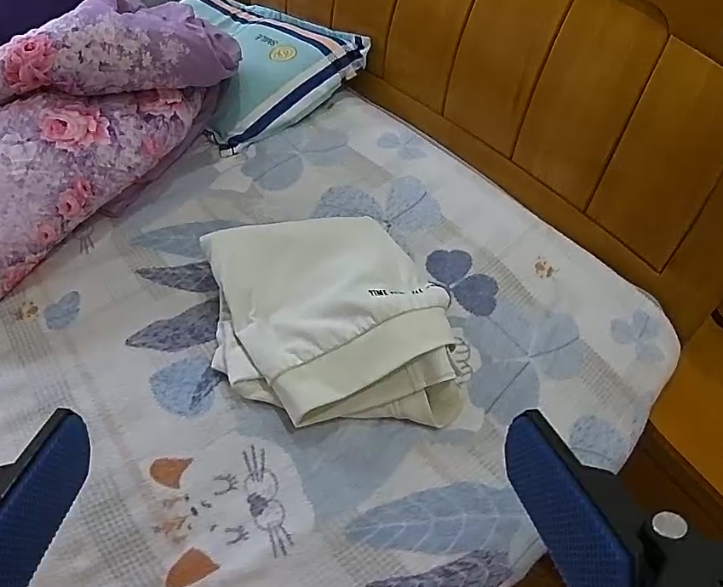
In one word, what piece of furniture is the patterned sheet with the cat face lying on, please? Bed
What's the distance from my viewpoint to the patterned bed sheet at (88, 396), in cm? 60.4 cm.
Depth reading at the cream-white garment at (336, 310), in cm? 67.8 cm.
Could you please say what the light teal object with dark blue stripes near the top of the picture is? It is a pillow.
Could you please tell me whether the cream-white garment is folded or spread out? The cream-white garment is folded.
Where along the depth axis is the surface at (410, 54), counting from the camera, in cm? 99.3 cm.
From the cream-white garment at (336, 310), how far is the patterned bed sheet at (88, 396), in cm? 34.6 cm.
